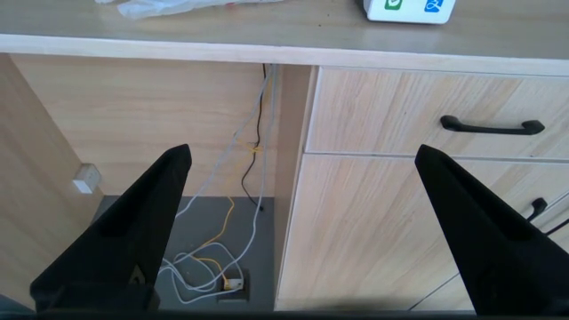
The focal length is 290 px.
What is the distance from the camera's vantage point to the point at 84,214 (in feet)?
3.682

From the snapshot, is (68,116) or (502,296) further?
(68,116)

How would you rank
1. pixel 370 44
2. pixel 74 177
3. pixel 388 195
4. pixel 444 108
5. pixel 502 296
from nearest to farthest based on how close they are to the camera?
pixel 502 296 < pixel 370 44 < pixel 444 108 < pixel 388 195 < pixel 74 177

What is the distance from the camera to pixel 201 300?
1026mm

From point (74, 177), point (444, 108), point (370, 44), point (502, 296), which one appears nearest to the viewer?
point (502, 296)

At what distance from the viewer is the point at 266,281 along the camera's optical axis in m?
1.069

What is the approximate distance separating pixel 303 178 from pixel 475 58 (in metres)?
0.256

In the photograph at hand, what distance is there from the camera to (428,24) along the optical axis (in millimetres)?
328

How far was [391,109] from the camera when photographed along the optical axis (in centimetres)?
34.0

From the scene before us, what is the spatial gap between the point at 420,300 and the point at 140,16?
0.999m

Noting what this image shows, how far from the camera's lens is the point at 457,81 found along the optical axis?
0.309 meters

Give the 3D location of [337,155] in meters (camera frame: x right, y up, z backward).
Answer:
(0.076, 0.017, -0.406)

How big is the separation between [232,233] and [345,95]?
3.108 feet

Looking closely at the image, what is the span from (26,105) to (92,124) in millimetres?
167

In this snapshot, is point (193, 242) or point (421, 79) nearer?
point (421, 79)

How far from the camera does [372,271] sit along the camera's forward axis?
71.2 cm

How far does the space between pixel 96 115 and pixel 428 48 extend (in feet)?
3.228

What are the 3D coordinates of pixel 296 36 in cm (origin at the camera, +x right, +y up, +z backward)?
(1.4, 13.0, -28.8)

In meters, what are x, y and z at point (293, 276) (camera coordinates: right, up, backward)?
(0.028, -0.261, -0.713)

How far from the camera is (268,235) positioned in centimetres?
116.7

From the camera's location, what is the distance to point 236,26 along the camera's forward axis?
0.293 metres

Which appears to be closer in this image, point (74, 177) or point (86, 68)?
point (86, 68)

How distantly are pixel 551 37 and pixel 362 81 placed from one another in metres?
0.226
